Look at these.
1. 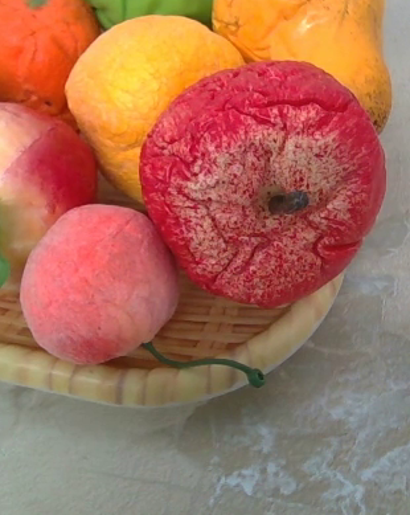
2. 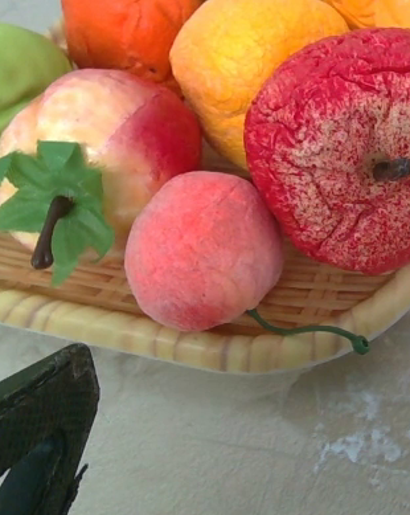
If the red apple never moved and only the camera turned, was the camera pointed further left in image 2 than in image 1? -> yes
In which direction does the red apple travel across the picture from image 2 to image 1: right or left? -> left
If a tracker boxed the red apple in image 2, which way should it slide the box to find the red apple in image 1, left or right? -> left
